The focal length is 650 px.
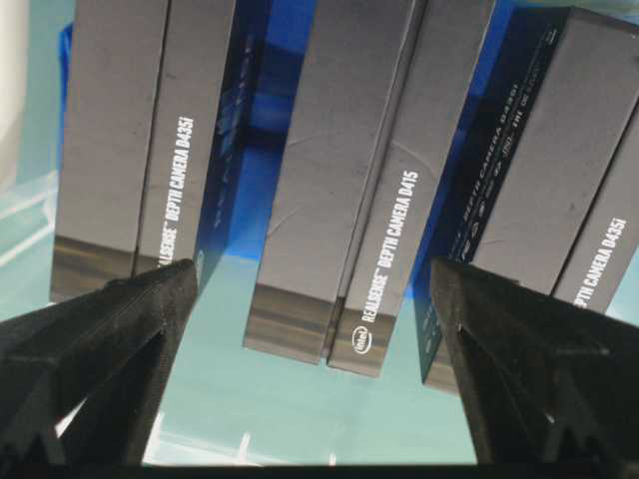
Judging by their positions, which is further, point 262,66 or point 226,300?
point 226,300

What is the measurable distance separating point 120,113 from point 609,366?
18.2 cm

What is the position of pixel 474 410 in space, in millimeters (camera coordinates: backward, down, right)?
(-131, 33, 32)

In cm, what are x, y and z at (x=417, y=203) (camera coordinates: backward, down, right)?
(-22.4, -1.6, 3.5)

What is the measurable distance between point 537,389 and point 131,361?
7.7 cm

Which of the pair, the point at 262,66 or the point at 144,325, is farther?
the point at 262,66

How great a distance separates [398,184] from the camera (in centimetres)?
22.2

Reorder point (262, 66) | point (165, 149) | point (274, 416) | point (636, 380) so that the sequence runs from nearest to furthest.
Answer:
point (636, 380) → point (165, 149) → point (262, 66) → point (274, 416)

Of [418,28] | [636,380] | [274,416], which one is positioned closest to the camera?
[636,380]

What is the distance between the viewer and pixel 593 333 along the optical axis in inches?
3.91

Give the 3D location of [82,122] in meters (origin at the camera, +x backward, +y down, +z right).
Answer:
(-0.224, -0.044, -0.080)

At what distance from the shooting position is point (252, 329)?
247 millimetres

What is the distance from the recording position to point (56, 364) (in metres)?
0.092

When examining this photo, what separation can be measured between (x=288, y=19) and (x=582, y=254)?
0.162 meters

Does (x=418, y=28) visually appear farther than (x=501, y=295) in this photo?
Yes

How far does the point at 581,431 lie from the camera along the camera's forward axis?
0.286 feet

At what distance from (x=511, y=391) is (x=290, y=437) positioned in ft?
0.758

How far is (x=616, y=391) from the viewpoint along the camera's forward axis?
8.2cm

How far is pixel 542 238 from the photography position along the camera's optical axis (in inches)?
8.82

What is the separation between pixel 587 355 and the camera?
0.091m

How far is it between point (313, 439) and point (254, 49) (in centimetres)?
20.1

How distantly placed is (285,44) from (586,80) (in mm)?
140

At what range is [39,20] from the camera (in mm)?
270
